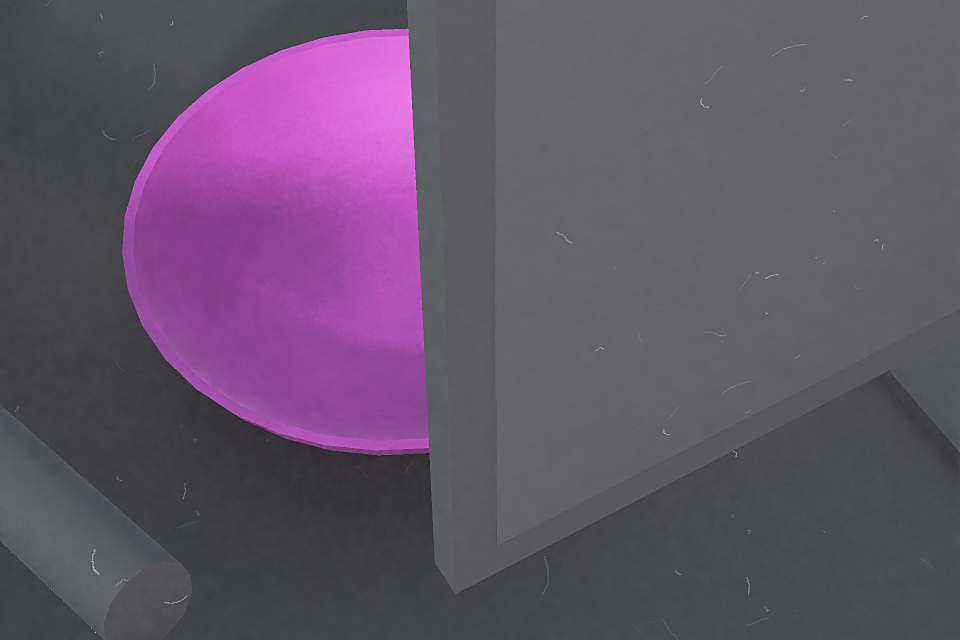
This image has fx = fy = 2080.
- What's the depth to pixel (913, 286)?
- around 0.407 m
- In three-dimensional space, how far apart are pixel (731, 221) and pixel (351, 287)?
- around 0.274 m
- Is pixel (409, 445) at less than 0.3 m from the camera? True or false?
- false
- Relative to pixel (731, 221), how far back does pixel (351, 287) sit?
- around 0.262 m
- Estimate depth: pixel (424, 282).
- around 0.331 m
- Estimate the camera's range to pixel (362, 275).
- around 0.617 m
- Determine the distance from pixel (409, 445) to pixel (913, 286).
- around 0.171 m
